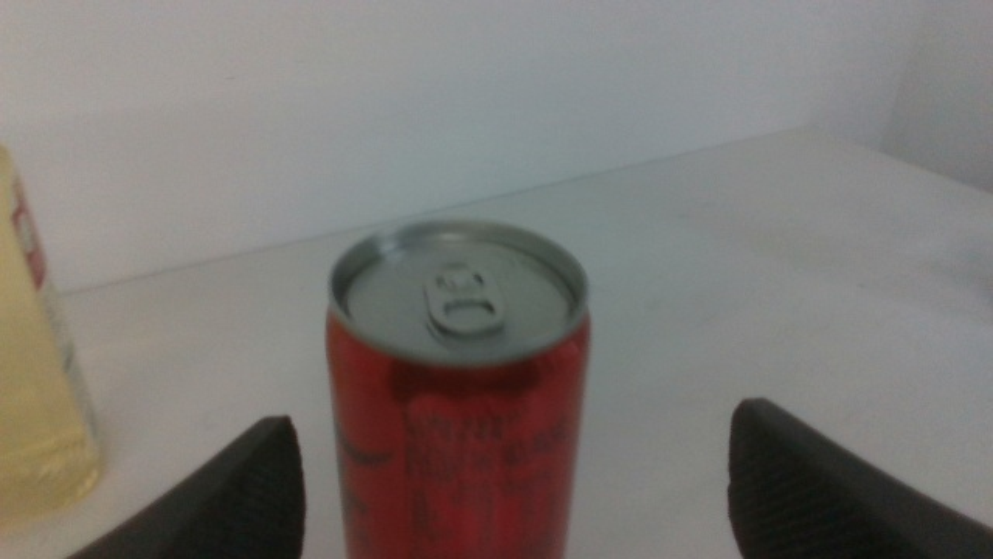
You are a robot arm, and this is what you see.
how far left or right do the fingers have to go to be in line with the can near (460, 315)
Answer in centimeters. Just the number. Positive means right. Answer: -1.3
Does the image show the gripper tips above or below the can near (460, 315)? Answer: below
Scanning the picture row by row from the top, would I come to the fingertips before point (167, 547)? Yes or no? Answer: yes
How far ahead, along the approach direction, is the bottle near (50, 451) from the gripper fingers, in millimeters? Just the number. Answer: 132
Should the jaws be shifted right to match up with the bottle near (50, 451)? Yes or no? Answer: no
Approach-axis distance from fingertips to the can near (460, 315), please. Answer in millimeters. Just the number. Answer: 60
